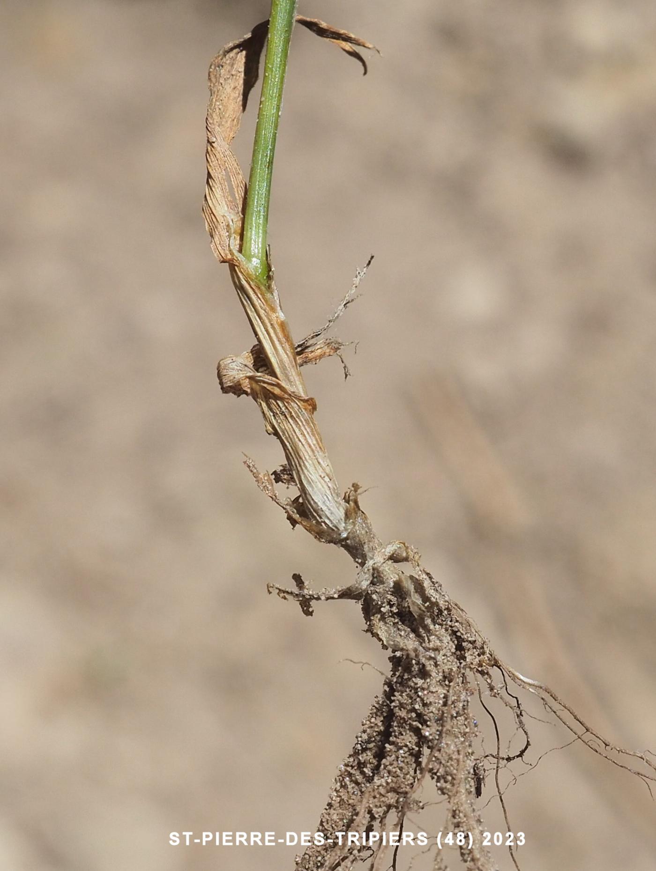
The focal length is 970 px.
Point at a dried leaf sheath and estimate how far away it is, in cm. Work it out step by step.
Pixel: (255, 295)
Edges: (225, 47), (321, 535)
Size in pixels = sqrt((321 - 225)^2 + (535 - 47)^2) = 497 px
Real size ≈ 3.6 cm
Distance from the camera = focal length * real size / size in pixels = 970 * 3.6 / 497 = 7.0 cm
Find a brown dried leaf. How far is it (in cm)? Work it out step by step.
Pixel: (224, 130)
Edges: (217, 256), (253, 28)
Size in pixels = sqrt((253 - 217)^2 + (256 - 28)^2) = 231 px
Real size ≈ 1.7 cm
Distance from the camera = focal length * real size / size in pixels = 970 * 1.7 / 231 = 7.1 cm
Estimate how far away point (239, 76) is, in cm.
7.3
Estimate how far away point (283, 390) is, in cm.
6.9
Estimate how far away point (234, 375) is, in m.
0.069
